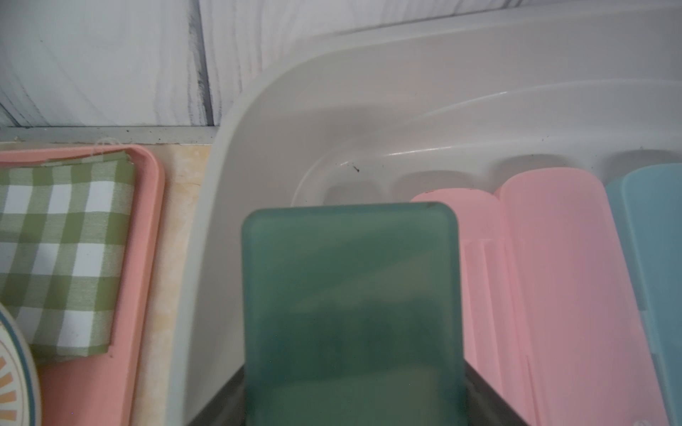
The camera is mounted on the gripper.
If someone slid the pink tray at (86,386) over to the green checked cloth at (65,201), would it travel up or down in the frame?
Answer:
Up
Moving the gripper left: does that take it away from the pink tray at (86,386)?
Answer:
No
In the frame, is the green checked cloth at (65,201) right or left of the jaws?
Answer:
Left
